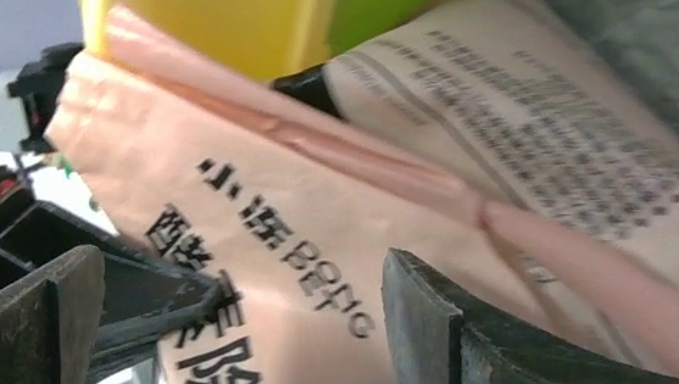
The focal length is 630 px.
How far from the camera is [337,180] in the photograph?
0.511ft

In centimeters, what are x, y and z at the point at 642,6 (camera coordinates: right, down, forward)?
(9.1, -5.6, 19.9)

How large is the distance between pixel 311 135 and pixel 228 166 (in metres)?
0.029

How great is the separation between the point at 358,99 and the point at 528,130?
0.043 metres

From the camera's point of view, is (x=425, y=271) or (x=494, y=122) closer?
(x=425, y=271)

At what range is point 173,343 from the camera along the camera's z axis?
183 mm

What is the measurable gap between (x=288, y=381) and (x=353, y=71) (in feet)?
0.274

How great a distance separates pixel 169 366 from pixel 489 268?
9.6cm

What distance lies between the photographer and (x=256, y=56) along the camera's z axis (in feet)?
0.683

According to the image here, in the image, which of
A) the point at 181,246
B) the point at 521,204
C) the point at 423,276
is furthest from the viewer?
the point at 181,246

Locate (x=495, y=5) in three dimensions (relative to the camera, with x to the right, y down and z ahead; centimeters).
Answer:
(5.0, -6.1, 20.9)

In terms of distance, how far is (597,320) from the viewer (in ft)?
0.442

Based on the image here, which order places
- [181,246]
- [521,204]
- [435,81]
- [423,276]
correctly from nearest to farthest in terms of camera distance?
[423,276]
[521,204]
[435,81]
[181,246]

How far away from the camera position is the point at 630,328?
132 millimetres

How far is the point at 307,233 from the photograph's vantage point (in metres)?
0.164

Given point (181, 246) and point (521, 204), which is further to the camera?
point (181, 246)

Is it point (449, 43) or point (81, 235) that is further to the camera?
point (81, 235)

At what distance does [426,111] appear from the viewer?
0.161 meters

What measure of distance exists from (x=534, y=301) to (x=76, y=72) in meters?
0.154

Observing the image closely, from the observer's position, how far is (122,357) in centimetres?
18.7

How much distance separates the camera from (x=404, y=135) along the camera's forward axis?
0.521 feet

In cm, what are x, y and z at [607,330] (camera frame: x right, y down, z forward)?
(5.4, 2.8, 13.4)

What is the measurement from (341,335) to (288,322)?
0.016 meters
